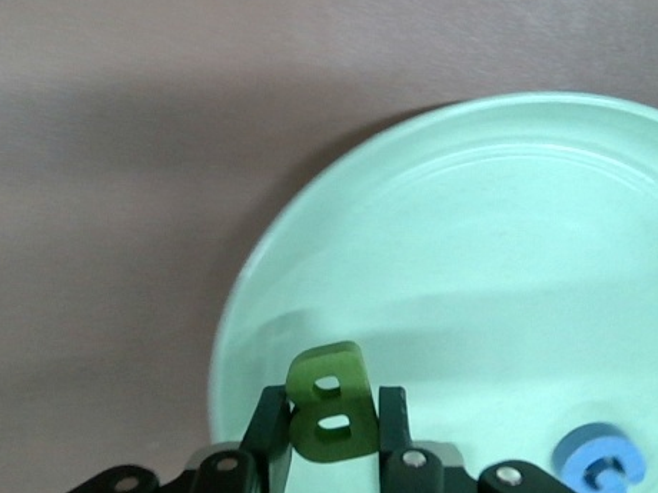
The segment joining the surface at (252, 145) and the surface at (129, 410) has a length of 11 centimetres.
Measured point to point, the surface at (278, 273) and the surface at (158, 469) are 10 centimetres apart.
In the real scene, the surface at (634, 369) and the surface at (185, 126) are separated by 18 centimetres, point to point.
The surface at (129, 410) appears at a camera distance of 21 centimetres.
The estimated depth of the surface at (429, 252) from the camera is 19 centimetres.
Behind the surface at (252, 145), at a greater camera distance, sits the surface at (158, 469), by 4 centimetres.
